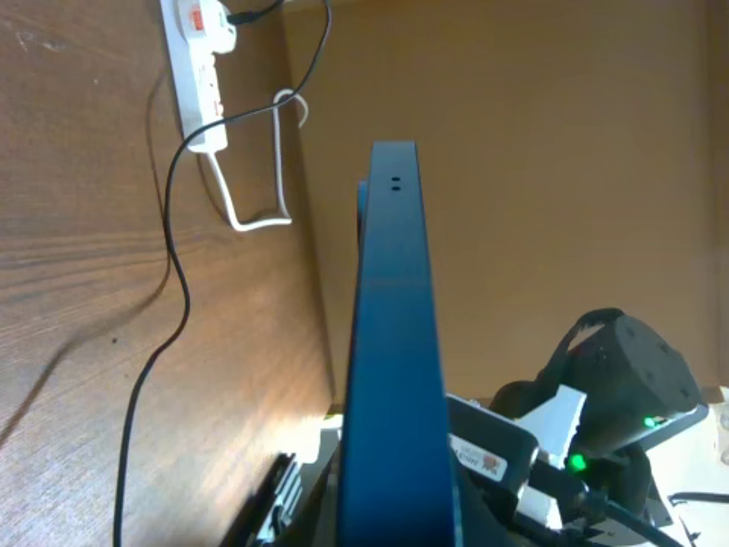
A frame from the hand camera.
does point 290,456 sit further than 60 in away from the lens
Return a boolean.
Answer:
false
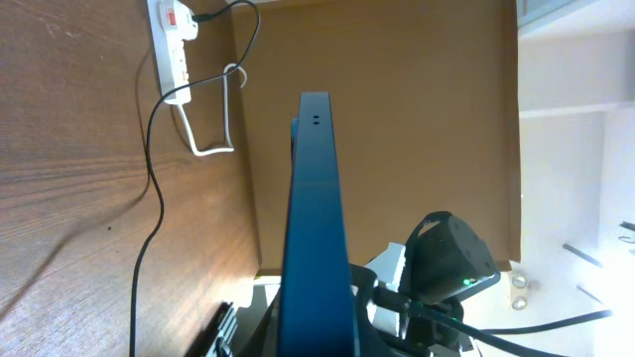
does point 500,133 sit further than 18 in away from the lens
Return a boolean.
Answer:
true
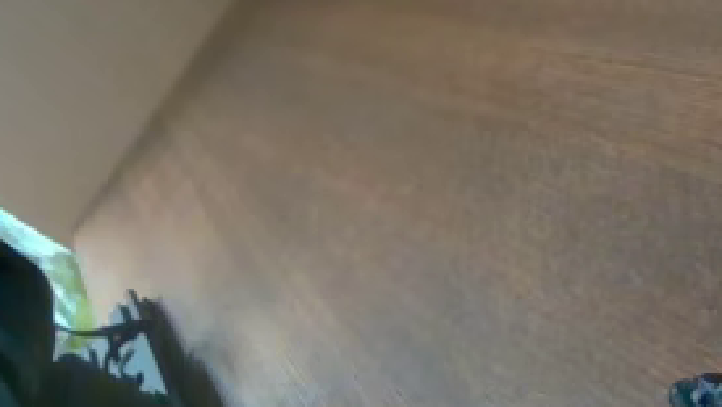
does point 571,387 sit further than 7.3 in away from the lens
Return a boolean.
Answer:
true
